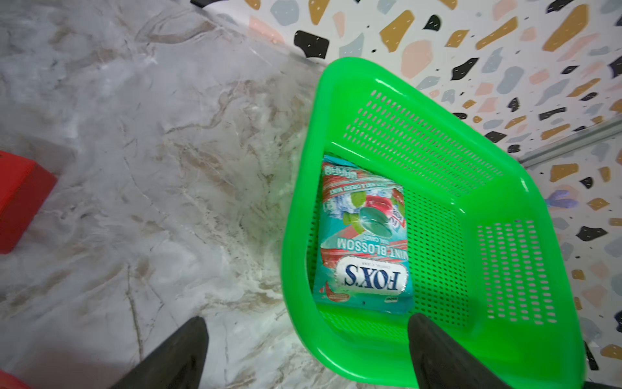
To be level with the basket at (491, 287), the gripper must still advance 16.7 cm.
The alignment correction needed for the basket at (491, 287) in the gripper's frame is 26.6 cm to the right and 15.6 cm down.
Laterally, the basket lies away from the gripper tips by 26.6 cm to the right.
